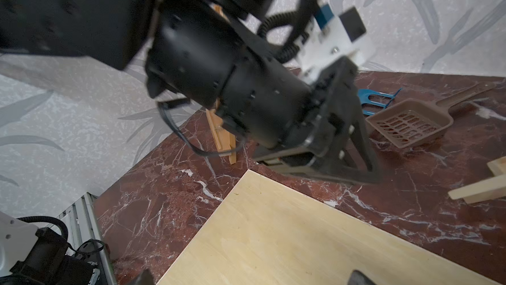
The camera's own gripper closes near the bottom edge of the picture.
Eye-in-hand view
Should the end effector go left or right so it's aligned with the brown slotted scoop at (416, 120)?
right

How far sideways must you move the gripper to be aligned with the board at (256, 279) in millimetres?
right: 9

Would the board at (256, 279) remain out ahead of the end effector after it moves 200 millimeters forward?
No.

